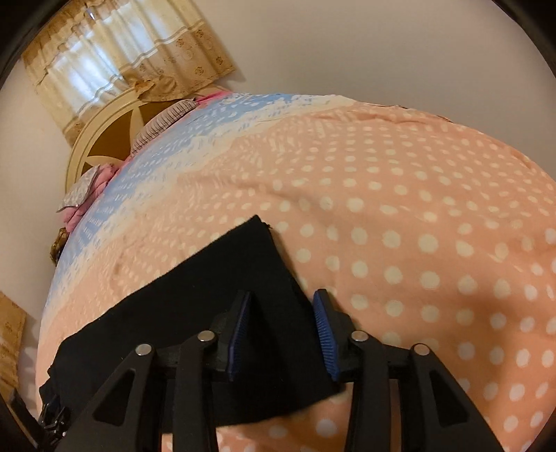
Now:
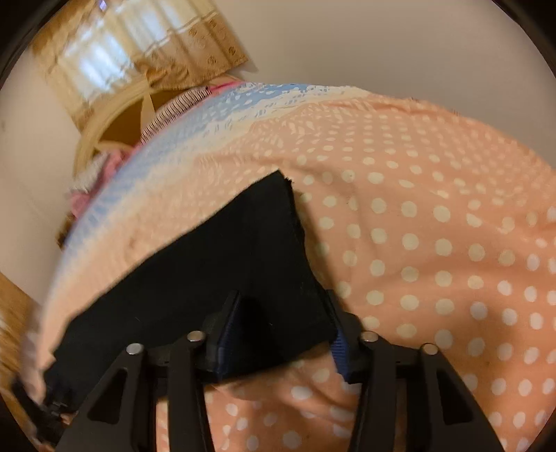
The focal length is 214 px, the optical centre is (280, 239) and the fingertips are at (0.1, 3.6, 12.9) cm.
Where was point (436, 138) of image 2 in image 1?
[424, 150]
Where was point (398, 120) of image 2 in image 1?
[383, 132]
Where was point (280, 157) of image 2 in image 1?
[257, 181]
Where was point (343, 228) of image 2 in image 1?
[321, 260]
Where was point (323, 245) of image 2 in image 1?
[301, 279]
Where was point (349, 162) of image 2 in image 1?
[328, 185]
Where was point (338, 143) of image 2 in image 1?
[318, 162]
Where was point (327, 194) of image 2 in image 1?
[304, 222]
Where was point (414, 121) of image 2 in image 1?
[400, 131]
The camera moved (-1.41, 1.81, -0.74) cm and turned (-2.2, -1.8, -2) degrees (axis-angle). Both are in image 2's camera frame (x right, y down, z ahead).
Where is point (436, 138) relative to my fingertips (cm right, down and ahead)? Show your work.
Same point in image 1: (424, 150)
Lens distortion: too large to triangulate
Estimated depth ≈ 15.2 cm
Right of the camera ≈ 15.5 cm
Down from the camera ≈ -10.0 cm
Offset = (right, down, depth) − fingertips = (15.5, -10.0, 15.2) − (0.1, 3.6, 12.9) = (15.4, -13.6, 2.3) cm
Between the fingers? no
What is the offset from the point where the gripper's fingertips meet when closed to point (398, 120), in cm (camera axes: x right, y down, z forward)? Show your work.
Same point in image 1: (383, 132)
Lens distortion: too large to triangulate
Estimated depth ≈ 19.7 cm
Right of the camera ≈ 14.0 cm
Down from the camera ≈ -14.1 cm
Offset = (right, down, depth) − fingertips = (14.0, -14.1, 19.7) − (0.1, 3.6, 12.9) = (13.9, -17.7, 6.8) cm
Between the fingers? no
